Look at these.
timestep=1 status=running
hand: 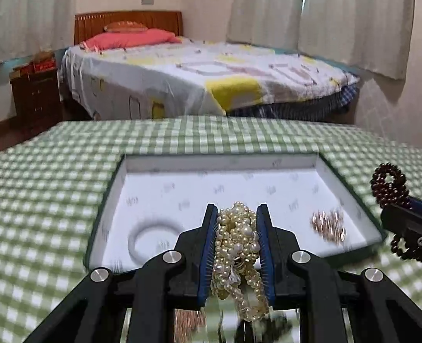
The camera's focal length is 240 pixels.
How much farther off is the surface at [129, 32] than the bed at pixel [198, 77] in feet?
Around 3.9 feet
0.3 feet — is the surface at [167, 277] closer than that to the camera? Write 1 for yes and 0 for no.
1
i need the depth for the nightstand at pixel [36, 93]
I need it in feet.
Around 5.0 feet
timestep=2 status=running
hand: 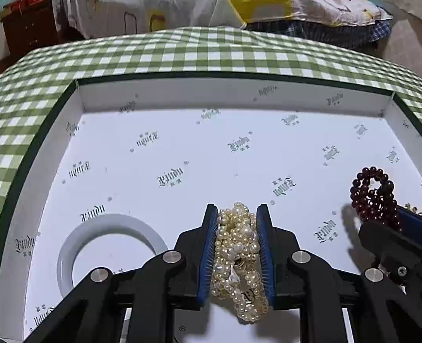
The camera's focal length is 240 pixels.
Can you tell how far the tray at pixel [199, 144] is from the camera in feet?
Around 0.6 feet
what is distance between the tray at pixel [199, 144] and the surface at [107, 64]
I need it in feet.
Around 0.6 feet
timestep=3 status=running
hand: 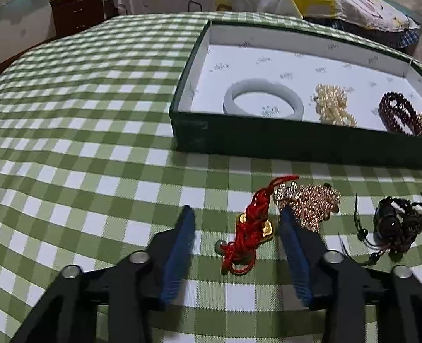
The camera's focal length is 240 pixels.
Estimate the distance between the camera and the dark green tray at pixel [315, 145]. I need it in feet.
Around 0.5 feet
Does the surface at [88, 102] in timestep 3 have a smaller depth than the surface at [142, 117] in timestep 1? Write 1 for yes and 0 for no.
1
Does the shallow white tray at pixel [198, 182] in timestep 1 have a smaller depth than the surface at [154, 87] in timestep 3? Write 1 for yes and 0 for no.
0
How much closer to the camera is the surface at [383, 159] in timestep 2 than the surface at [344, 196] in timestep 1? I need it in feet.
0.4 feet
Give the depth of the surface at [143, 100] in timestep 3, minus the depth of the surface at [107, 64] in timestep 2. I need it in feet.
-0.2 feet
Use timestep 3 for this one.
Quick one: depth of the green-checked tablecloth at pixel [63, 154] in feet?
Around 0.5 feet
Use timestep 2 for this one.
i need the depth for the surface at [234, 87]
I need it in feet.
Around 0.6 feet
